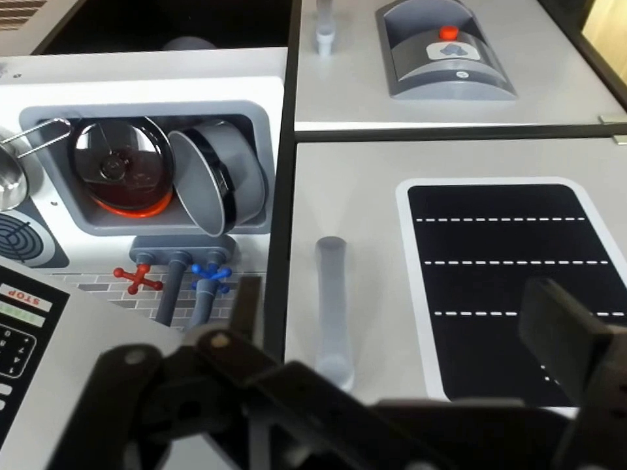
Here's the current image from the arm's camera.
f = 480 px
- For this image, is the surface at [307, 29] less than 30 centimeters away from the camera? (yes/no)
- No
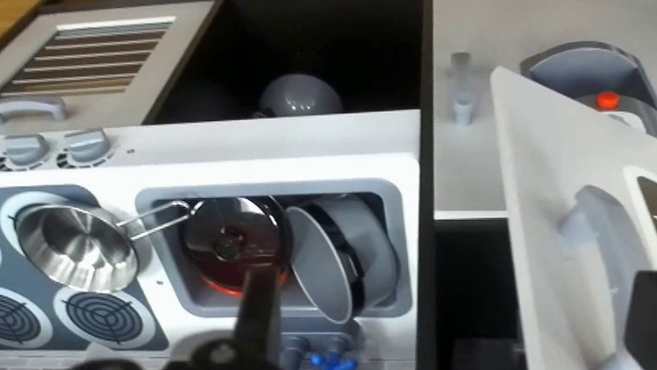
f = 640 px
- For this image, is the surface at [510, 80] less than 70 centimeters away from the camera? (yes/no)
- Yes
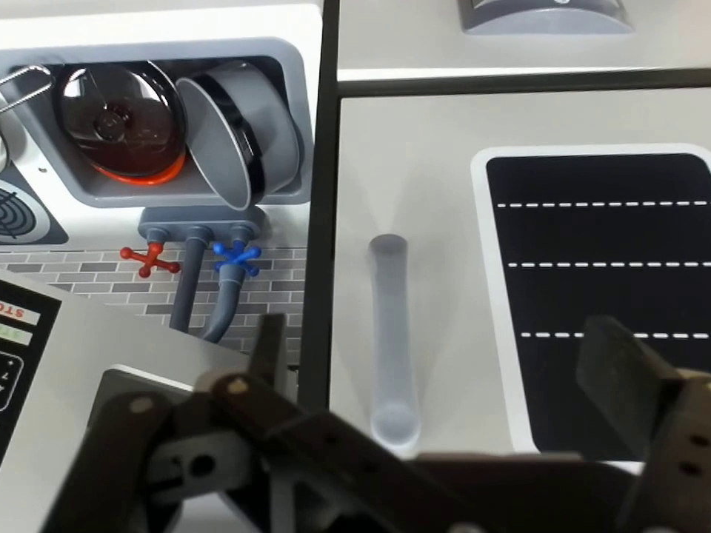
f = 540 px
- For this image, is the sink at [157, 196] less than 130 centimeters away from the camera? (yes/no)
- Yes
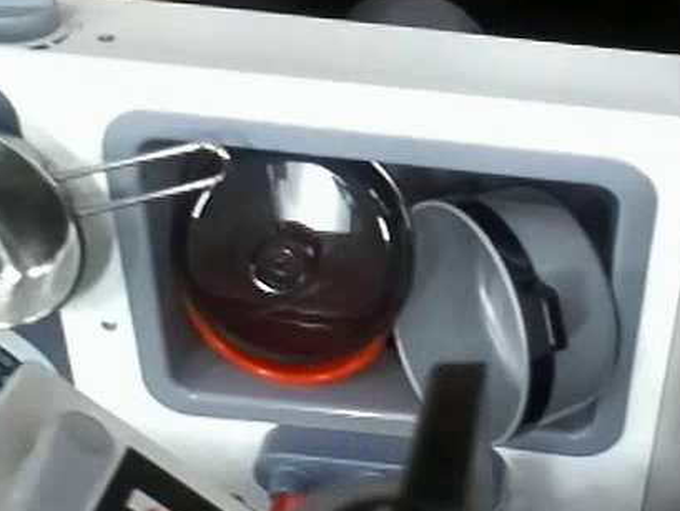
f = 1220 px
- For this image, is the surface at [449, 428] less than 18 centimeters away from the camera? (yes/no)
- Yes
